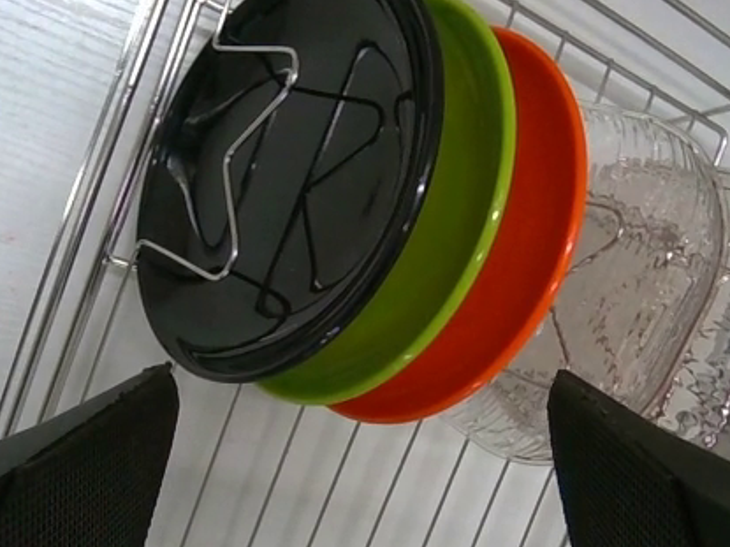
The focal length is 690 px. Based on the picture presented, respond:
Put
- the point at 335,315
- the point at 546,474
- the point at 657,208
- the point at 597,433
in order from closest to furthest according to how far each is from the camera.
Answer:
the point at 597,433
the point at 335,315
the point at 657,208
the point at 546,474

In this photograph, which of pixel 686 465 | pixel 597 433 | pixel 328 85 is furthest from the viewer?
pixel 328 85

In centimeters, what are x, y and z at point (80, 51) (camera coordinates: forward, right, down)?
(28.2, -11.4, -8.8)

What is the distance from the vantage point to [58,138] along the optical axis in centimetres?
28.5

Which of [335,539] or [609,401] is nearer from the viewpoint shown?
[609,401]

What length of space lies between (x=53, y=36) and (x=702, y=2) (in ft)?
1.074

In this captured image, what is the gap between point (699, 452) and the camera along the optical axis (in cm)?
9.6

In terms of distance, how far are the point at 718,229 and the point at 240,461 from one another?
9.14 inches

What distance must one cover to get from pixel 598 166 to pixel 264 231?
14.4 centimetres

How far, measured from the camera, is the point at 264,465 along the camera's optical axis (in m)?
0.335

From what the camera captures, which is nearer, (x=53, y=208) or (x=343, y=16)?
(x=343, y=16)

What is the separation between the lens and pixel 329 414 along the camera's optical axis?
1.121 feet

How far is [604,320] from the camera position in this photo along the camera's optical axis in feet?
0.873

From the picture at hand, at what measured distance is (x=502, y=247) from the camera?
21.4 centimetres

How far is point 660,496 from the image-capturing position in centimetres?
8.6

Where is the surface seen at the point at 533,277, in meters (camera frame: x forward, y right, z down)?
(0.205, 0.051, 0.001)

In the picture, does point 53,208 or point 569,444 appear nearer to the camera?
point 569,444

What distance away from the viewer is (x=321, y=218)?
20.5 centimetres

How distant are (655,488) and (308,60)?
179mm

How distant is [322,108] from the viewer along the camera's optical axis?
0.711ft

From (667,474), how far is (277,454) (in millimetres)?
271

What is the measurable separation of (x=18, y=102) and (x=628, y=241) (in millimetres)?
247

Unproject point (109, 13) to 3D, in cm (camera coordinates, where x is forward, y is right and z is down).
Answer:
(28.4, -10.2, -10.4)
